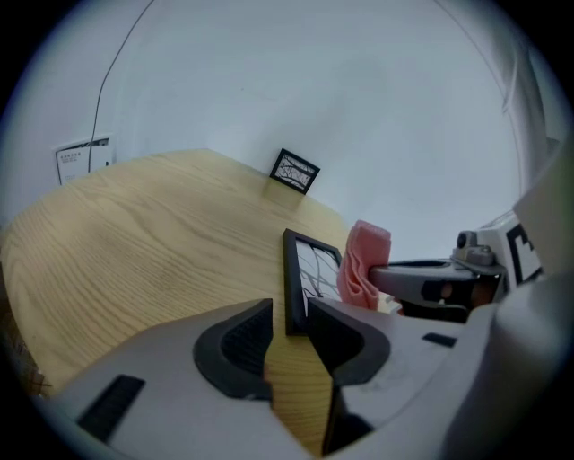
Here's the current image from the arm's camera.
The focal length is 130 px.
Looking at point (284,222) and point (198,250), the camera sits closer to point (198,250).
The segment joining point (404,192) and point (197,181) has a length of 27.4 in.
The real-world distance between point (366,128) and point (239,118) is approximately 17.0 in.
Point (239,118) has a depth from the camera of 14.5 in.
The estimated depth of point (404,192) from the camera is 17.6 in.
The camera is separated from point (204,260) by 4.9 in.
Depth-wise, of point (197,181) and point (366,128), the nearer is point (197,181).
